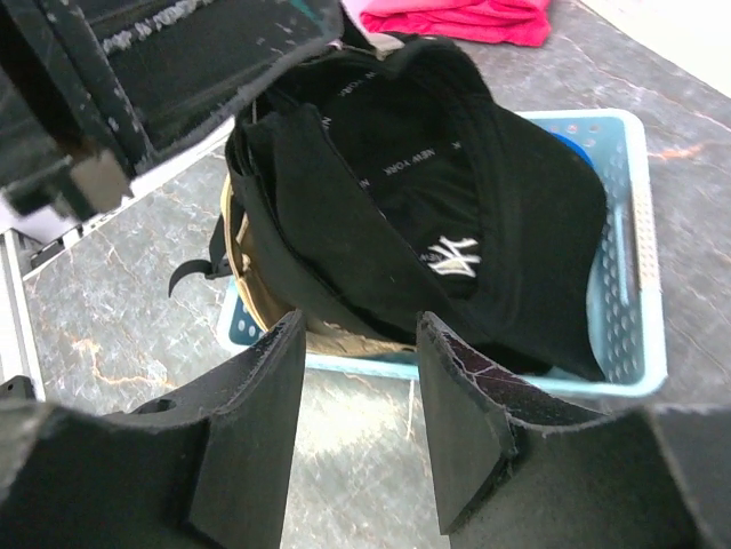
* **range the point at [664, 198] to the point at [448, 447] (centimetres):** 38.4
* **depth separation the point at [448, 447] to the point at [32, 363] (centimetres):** 37.9
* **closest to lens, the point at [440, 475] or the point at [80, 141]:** point at [80, 141]
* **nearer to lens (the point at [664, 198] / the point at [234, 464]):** point at [234, 464]
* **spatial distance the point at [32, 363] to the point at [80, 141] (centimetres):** 51.3
